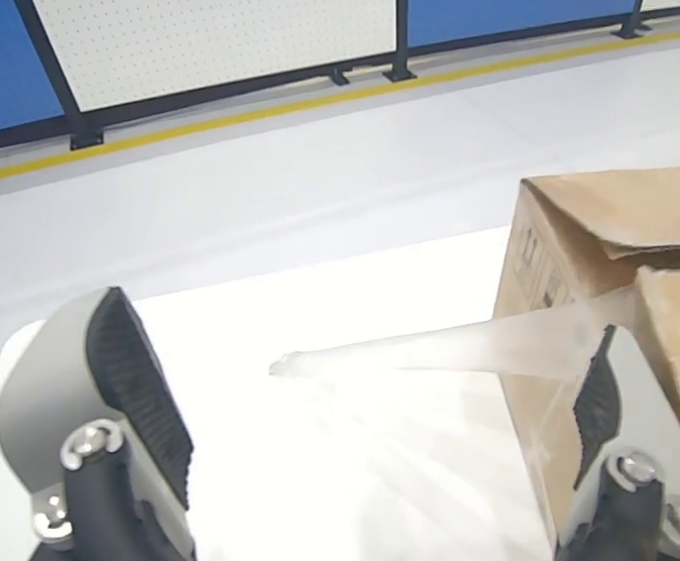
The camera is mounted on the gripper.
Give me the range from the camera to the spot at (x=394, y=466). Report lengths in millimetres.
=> 337 mm, roughly.
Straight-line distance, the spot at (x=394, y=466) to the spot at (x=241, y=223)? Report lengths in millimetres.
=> Estimated: 1379 mm.
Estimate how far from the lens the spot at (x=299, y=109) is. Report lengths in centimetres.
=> About 223.1 cm.
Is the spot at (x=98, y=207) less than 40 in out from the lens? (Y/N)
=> N
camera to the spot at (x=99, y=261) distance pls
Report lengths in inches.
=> Close to 60.5 in.
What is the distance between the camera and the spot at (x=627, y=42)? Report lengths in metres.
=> 2.614 m or so.
